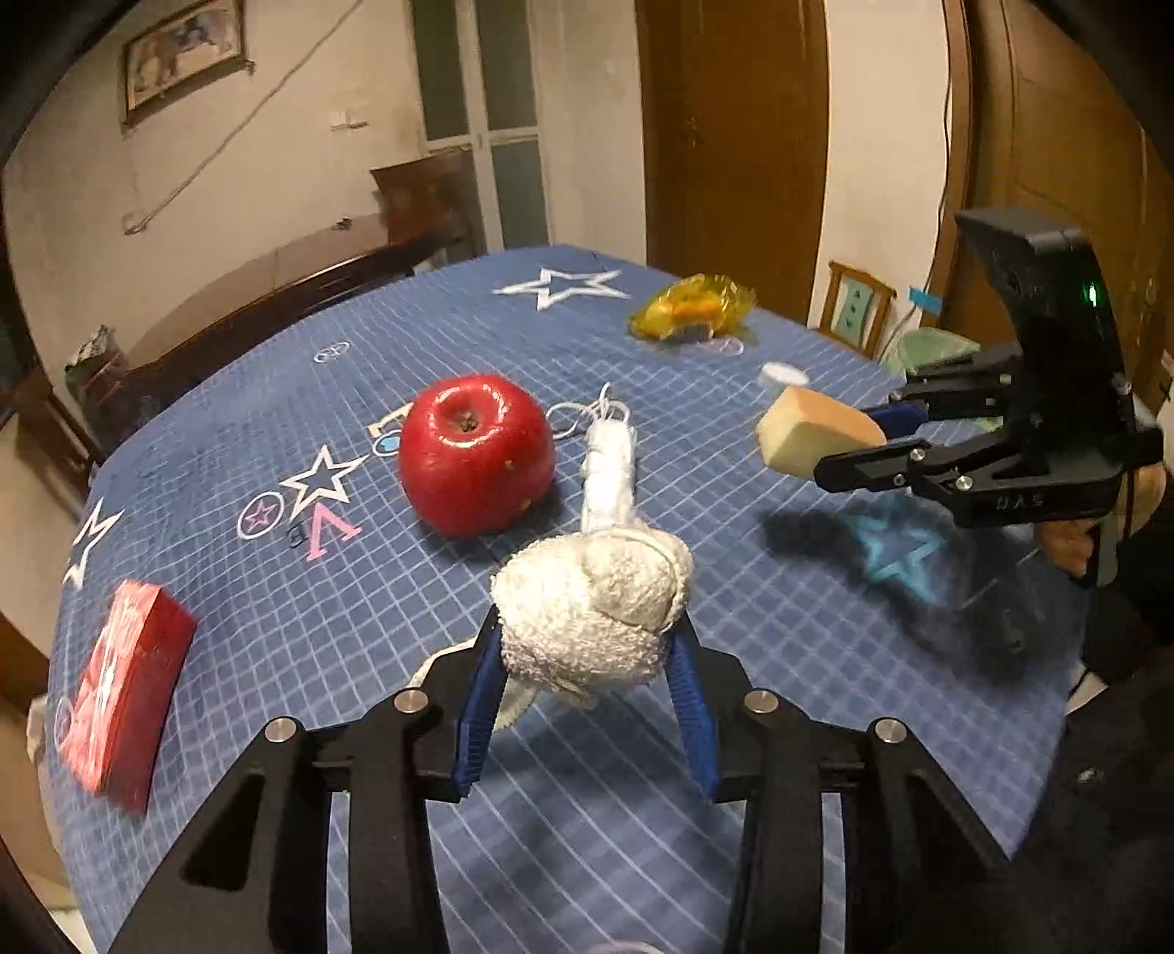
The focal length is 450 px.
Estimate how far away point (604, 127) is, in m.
1.58
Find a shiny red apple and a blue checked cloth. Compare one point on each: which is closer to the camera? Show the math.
Shiny red apple: at (476, 452), depth ≈ 18.5 cm
Blue checked cloth: at (309, 412), depth ≈ 32.2 cm
Compare the depths: 18.5 < 32.2
Answer: shiny red apple
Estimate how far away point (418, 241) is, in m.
0.84
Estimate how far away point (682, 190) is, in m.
1.66
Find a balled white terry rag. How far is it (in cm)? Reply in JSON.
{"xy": [591, 612], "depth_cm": 8.7}
